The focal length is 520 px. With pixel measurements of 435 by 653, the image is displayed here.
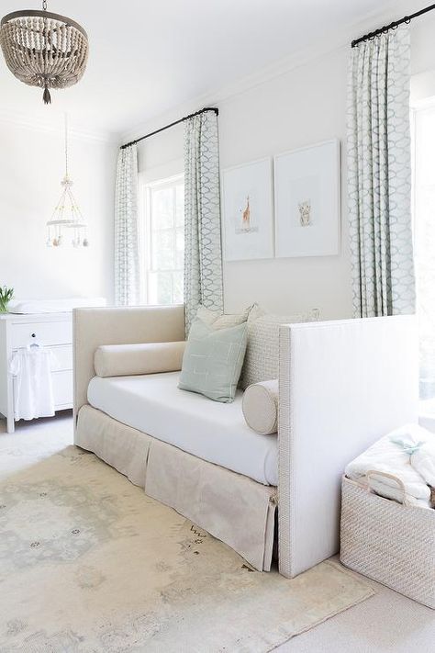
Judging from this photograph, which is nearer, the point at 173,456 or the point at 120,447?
the point at 173,456

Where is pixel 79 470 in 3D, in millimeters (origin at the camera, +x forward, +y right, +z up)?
(2891, -765, -798)

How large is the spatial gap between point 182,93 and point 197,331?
1.98m

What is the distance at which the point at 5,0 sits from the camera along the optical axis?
254 cm

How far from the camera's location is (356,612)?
163 cm

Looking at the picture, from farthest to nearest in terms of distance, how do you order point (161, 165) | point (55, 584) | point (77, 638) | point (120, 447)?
point (161, 165) → point (120, 447) → point (55, 584) → point (77, 638)

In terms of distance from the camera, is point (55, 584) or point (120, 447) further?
point (120, 447)

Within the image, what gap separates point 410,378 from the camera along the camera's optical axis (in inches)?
92.4

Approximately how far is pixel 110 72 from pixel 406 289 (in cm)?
237

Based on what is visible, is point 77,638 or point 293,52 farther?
point 293,52

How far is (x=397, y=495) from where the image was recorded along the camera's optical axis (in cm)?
175

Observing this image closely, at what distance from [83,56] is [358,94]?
144 cm

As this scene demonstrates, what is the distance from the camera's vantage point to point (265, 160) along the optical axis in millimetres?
3389

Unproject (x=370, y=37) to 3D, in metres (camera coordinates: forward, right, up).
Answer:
(2.69, 0.79, 1.49)

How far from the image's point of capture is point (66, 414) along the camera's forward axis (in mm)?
4230

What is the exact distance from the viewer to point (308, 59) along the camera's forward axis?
10.2 feet

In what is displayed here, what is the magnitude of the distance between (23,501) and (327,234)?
214 cm

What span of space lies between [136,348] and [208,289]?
0.80 metres

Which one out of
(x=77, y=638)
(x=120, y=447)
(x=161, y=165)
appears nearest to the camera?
(x=77, y=638)

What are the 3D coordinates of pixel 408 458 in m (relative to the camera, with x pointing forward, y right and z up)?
(1.87, 0.69, -0.47)

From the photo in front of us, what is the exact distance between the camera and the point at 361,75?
2715mm

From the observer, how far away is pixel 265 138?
11.3ft

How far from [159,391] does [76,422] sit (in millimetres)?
849
